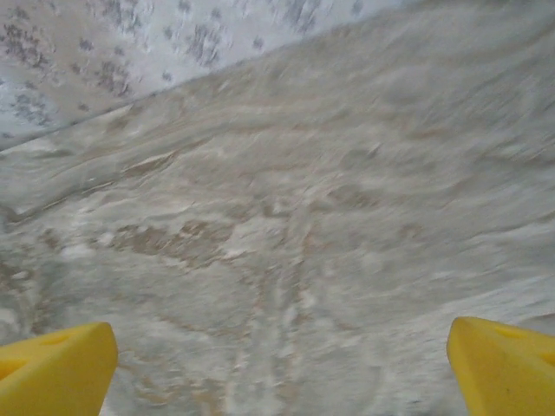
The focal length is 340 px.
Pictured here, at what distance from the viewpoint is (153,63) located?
38.9 cm

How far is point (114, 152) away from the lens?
0.380m

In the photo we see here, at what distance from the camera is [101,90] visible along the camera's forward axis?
40.6cm

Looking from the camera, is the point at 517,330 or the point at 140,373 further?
the point at 140,373

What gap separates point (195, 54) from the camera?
38.7 cm

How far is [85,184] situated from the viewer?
1.200 feet

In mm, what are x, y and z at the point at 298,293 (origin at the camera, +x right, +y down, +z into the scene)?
(14, 60, 241)

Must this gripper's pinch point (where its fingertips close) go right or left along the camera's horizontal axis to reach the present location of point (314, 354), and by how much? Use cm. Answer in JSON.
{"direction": "right", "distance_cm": 2.2}

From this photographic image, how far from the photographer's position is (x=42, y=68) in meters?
0.374

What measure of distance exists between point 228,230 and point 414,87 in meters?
0.213

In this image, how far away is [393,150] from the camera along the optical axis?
28.0cm

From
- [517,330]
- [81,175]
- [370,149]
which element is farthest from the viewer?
[81,175]

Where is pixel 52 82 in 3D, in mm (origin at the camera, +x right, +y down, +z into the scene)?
(-262, -146, 389)

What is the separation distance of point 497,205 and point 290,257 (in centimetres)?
15.0

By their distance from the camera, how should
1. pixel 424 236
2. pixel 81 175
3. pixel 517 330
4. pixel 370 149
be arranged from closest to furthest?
pixel 517 330
pixel 424 236
pixel 370 149
pixel 81 175

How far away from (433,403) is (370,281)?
3.05 inches

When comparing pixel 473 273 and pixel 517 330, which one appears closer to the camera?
pixel 517 330

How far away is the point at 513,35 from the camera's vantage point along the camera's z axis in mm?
310

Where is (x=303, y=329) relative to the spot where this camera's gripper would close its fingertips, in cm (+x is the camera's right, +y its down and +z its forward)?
(1.5, 4.6, 13.3)

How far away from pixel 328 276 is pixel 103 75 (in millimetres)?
348

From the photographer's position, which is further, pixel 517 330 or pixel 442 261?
pixel 442 261

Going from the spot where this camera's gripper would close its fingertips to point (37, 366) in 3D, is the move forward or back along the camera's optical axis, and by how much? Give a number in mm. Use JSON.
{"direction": "back", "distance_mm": 26}

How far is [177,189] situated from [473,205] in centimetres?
25.1

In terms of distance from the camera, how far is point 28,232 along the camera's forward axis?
1.152 ft

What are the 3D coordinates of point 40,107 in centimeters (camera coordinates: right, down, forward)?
(-29.2, -12.4, 41.1)

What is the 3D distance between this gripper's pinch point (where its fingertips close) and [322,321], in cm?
14.1

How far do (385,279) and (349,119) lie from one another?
0.155 m
